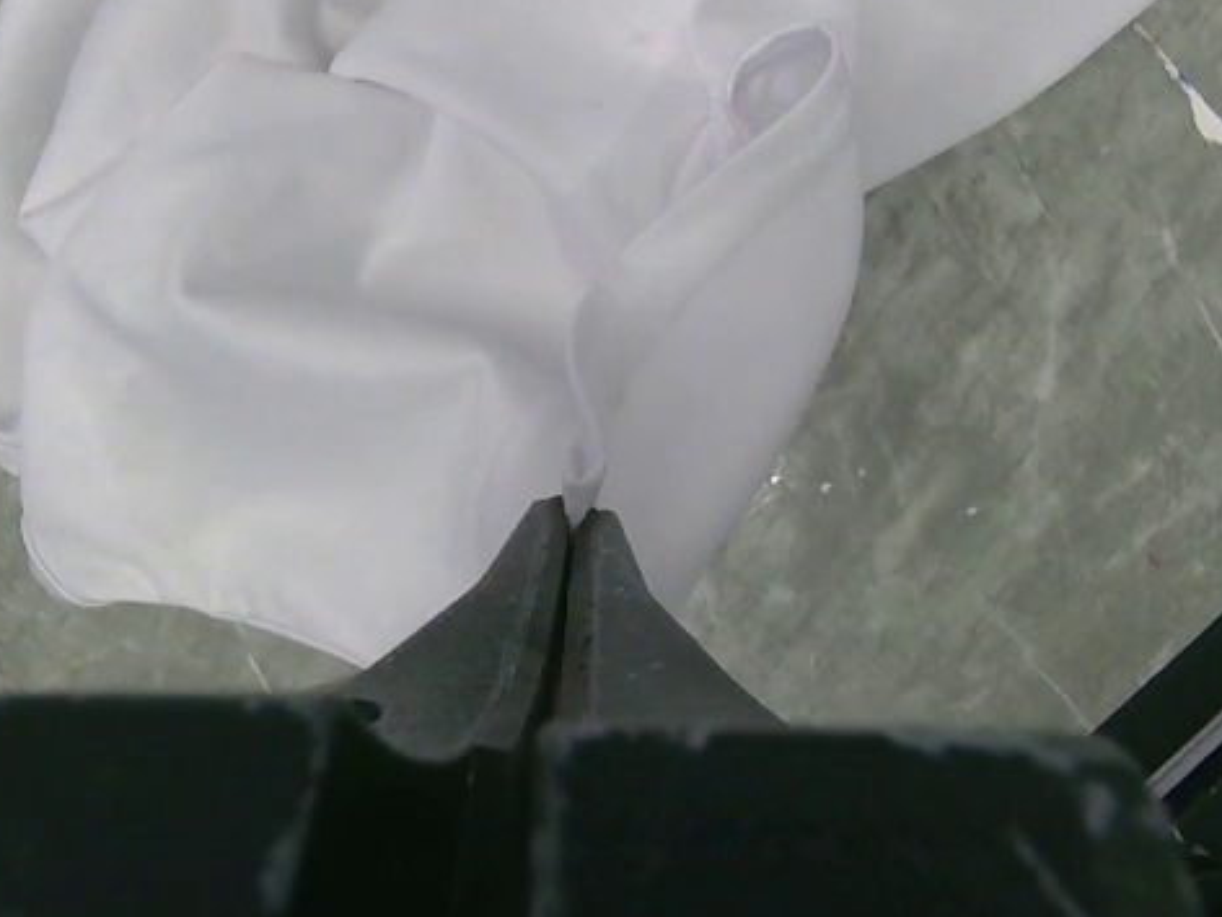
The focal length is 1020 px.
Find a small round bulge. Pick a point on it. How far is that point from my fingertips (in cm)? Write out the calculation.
Where the fingertips would meet: at (580, 531), depth ≈ 14.9 cm
Small round bulge: at (783, 73), depth ≈ 23.3 cm
Ahead = object depth - fingertip depth = 23.3 - 14.9 = 8.4 cm
Right of the fingertips ≈ 4.3 cm
Down from the fingertips ≈ -9.5 cm
Straight-line distance = sqrt(ahead^2 + right^2 + down^2) = sqrt(8.4^2 + 4.3^2 + (-9.5)^2) = 13.4 cm
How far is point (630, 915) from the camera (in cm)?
3.0
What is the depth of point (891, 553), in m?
0.296
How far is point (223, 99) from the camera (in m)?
0.238
